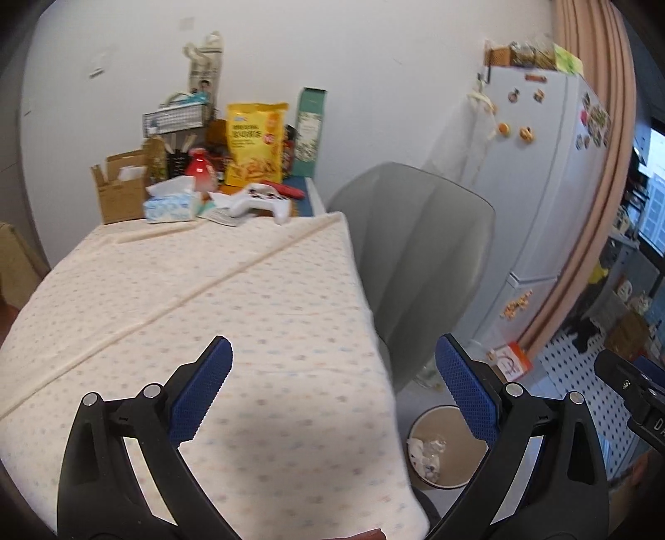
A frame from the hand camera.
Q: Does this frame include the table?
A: yes
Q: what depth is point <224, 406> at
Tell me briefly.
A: About 9.0 inches from the camera.
